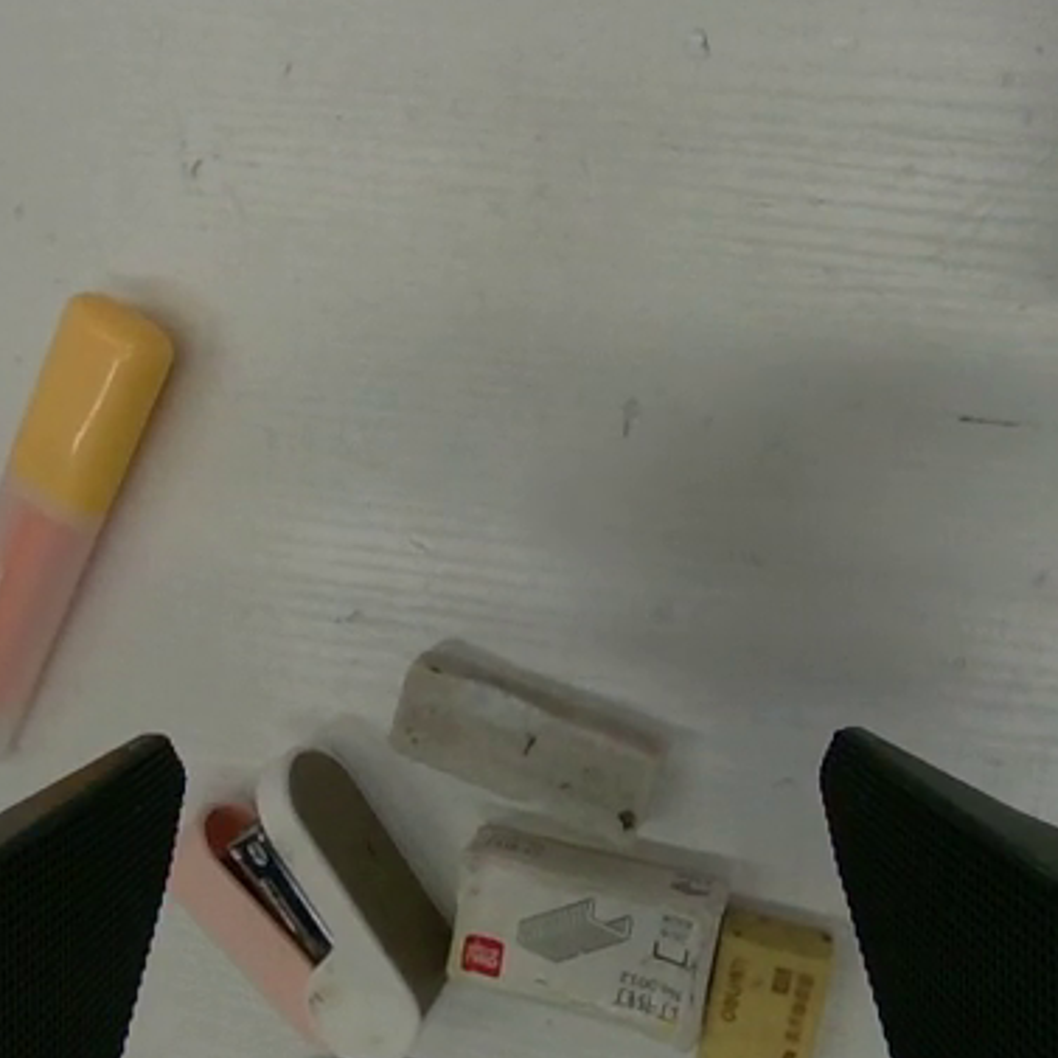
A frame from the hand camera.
The estimated depth of the pink-and-white stapler from the camera is 23.1 centimeters.
The true width of the grey-white eraser at 531,736 is 2.5 centimeters.
At its longest, the grey-white eraser at 531,736 measures roughly 5.6 centimeters.
From the lens, the tan eraser at 767,992 is about 21.4 centimeters away.
Relative to the camera, the grey-white eraser at 531,736 sits at a depth of 21.9 centimeters.
